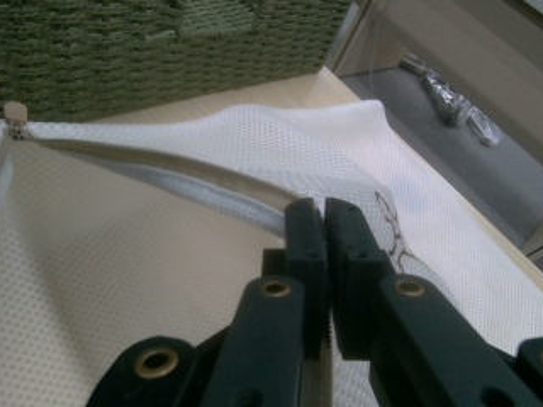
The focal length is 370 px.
Tell me the distance from the viewpoint to pixel <167, 97>. Answer in millimetres. Answer: 357
What depth does the camera see pixel <318, 224> at? Answer in millimetres. Answer: 90
which is nearer, pixel <515, 178> or pixel <128, 82> Answer: pixel <128, 82>
Camera-to-pixel <29, 270> range? Answer in millimetres. Answer: 204
